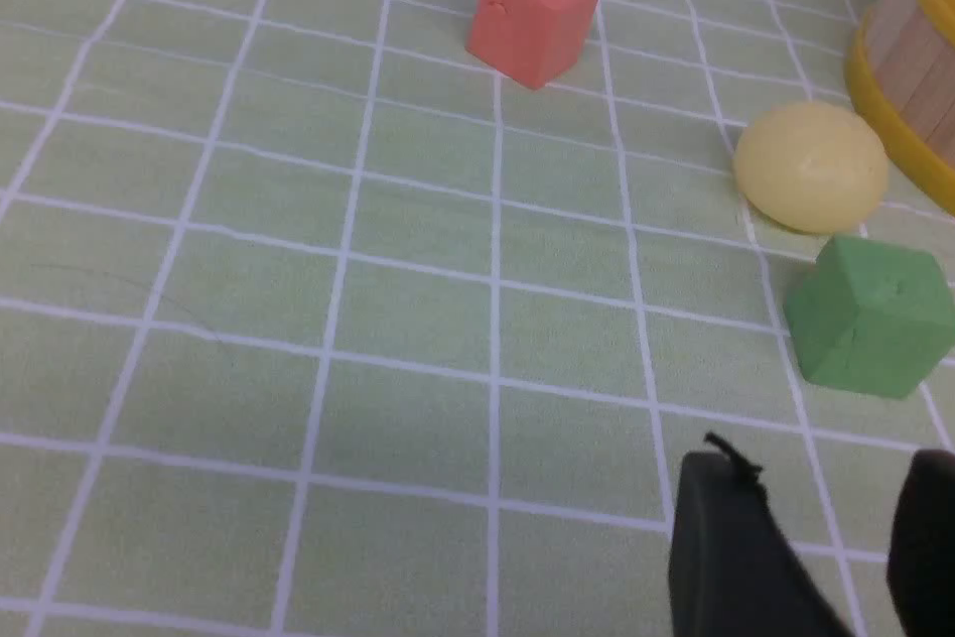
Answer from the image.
Question: Tell me if the yellow bun would slide into a 3 centimeters opening without touching the sides.
A: No
B: Yes
Answer: A: No

Question: depth of the yellow bun
A: 17.9 centimeters
B: 32.3 centimeters
Answer: B: 32.3 centimeters

Question: how far away is the yellow bun seen at (x=811, y=167) from the green cube seen at (x=873, y=319)
A: 25.8 centimeters
B: 14.0 centimeters
C: 7.6 centimeters
D: 47.7 centimeters
Answer: C: 7.6 centimeters

